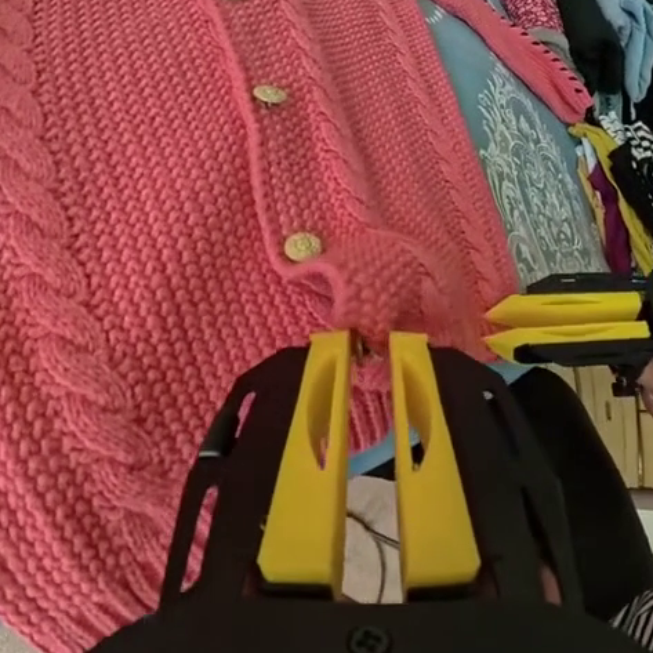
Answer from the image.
Prompt: What's the depth to the spot at x=98, y=544 in mm? Just the number.
Response: 118

Prompt: What depth would a depth sensor at the camera report for the spot at x=459, y=61 in mm? Just the number.
Response: 382

Prompt: Camera-to-spot at x=608, y=238 range in mm? Just the number.
Response: 573

Prompt: Tell me how far into the scene the spot at x=291, y=137 sits, measured from the camera. (in mm) Just the number.
Response: 207

Prompt: How far does the camera sit from the spot at x=507, y=26 in mm? Just the number.
Response: 488

